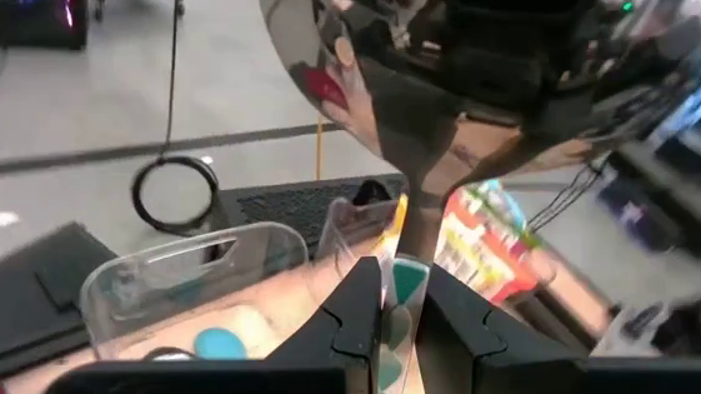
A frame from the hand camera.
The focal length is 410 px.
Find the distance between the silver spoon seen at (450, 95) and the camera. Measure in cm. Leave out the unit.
6.7

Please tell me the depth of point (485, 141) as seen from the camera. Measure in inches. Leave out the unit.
2.7

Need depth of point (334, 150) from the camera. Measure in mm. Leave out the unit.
2193

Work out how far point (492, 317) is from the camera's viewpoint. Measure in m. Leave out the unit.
0.070

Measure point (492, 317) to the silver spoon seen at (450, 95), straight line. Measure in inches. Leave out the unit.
1.5

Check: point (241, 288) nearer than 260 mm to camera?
No.

